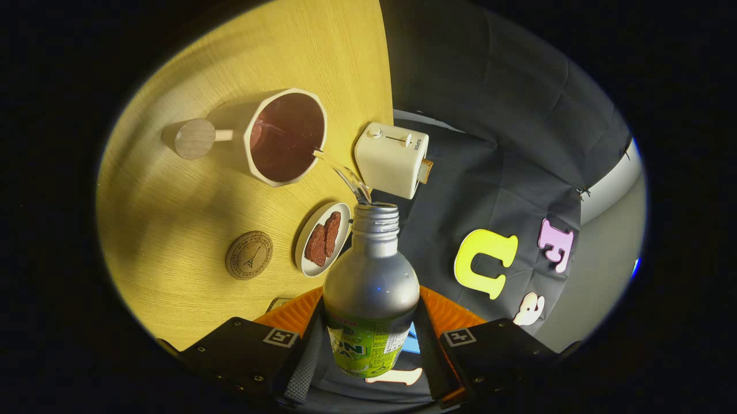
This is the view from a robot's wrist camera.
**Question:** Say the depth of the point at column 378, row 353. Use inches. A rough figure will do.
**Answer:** 4

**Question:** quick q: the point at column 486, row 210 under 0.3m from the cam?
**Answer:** No

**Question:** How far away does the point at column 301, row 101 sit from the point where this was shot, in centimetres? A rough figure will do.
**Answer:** 11

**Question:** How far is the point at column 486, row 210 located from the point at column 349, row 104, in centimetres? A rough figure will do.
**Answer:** 72

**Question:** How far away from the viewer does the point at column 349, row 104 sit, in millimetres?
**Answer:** 332

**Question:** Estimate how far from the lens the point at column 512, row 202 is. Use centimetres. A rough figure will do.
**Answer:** 73

